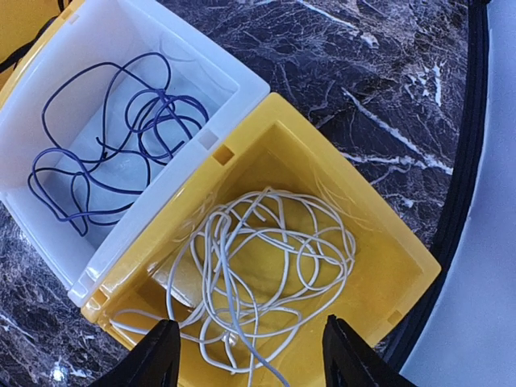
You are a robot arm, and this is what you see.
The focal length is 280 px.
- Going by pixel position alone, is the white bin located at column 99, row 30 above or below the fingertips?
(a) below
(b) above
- (b)
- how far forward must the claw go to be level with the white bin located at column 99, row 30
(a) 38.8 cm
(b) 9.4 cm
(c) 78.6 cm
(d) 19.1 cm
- (b)
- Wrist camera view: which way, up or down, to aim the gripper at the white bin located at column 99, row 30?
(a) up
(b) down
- (a)
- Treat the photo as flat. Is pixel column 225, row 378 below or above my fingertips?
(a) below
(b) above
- (a)
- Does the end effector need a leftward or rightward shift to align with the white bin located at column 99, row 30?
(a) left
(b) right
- (a)
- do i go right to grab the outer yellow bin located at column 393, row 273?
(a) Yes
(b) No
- (a)
